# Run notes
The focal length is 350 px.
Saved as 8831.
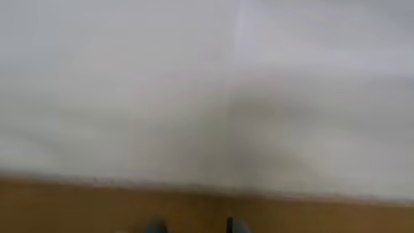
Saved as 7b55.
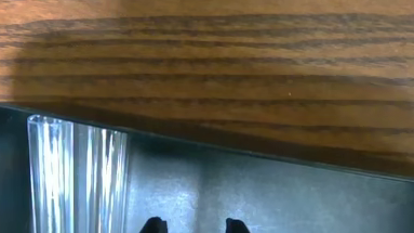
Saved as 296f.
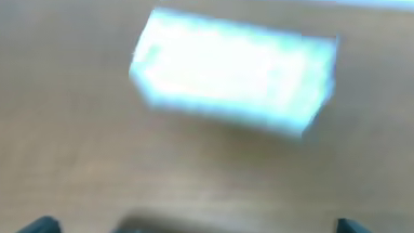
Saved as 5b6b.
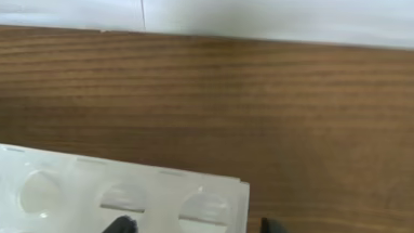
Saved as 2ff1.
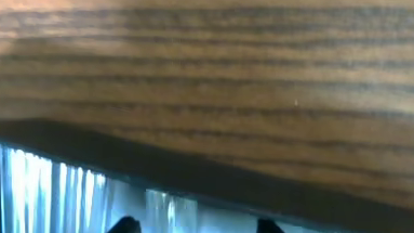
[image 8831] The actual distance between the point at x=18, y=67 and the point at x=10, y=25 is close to 5 centimetres.
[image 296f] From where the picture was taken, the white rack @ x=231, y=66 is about 32 centimetres away.
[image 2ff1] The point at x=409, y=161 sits 12 centimetres from the camera.
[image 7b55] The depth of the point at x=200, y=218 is 15 centimetres.
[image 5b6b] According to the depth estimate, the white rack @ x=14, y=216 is 12 centimetres from the camera.
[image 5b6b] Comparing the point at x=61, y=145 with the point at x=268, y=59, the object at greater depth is the point at x=268, y=59.
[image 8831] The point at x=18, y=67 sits 37 centimetres from the camera.
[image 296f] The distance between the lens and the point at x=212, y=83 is 34 centimetres.
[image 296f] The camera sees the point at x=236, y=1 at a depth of 45 centimetres.
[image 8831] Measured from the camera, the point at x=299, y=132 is 40 centimetres away.
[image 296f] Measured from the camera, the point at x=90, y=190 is 39 centimetres away.
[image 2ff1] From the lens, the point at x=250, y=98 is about 12 centimetres away.
